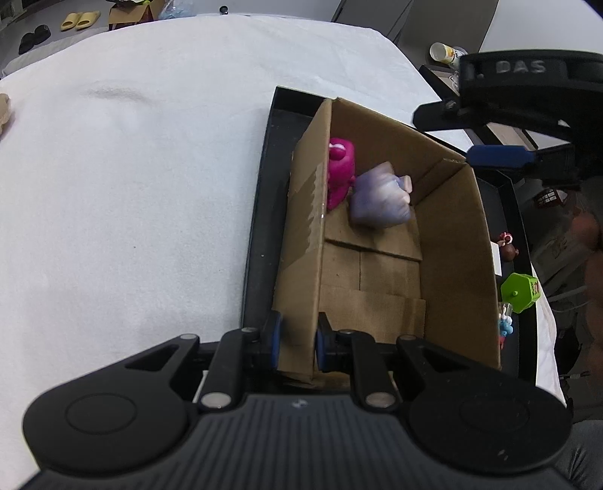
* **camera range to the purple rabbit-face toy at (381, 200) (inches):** 8.4
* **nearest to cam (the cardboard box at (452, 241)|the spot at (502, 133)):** cardboard box at (452, 241)
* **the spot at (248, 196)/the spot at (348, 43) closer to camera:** spot at (248, 196)
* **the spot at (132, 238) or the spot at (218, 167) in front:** spot at (132, 238)
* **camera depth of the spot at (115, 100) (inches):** 9.4
